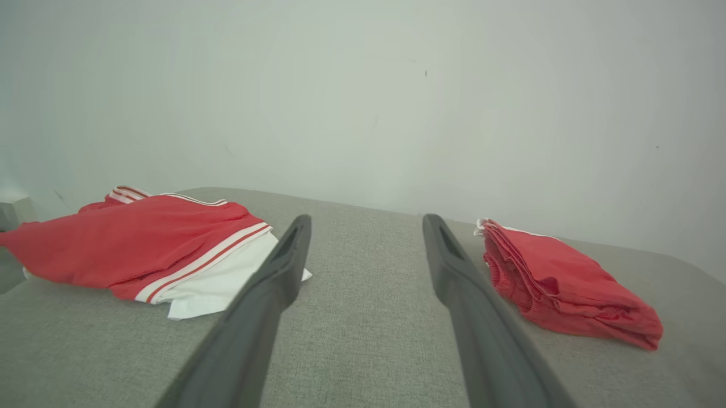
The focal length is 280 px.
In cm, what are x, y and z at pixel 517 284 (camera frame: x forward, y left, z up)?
(30.1, -16.9, -7.6)

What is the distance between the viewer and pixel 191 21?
0.531 metres

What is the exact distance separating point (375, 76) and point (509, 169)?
37.0cm

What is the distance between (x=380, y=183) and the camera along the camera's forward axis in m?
0.658

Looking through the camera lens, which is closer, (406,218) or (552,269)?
(552,269)

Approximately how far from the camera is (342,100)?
58.6 centimetres

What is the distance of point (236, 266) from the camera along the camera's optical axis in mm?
298

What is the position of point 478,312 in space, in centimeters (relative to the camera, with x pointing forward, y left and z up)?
(7.1, -3.0, -2.5)

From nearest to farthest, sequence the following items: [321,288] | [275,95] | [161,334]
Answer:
[161,334]
[321,288]
[275,95]

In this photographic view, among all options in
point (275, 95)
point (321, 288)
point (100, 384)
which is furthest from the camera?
point (275, 95)

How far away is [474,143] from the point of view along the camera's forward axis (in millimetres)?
614

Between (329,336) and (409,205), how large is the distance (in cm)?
47.6

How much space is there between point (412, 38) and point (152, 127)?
2.010ft

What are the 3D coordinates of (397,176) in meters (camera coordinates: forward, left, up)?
(0.650, -0.077, 0.093)

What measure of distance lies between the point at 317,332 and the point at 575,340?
26.7 centimetres

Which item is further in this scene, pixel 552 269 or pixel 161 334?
pixel 552 269

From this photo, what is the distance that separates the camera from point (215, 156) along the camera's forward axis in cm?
64.1

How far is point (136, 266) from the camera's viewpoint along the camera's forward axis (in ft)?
0.839

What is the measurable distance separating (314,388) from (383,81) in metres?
0.555

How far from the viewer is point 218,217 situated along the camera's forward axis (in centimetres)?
34.4

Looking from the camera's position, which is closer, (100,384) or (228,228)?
(100,384)

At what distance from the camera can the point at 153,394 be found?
18.7cm

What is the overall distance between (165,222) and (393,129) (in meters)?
0.465
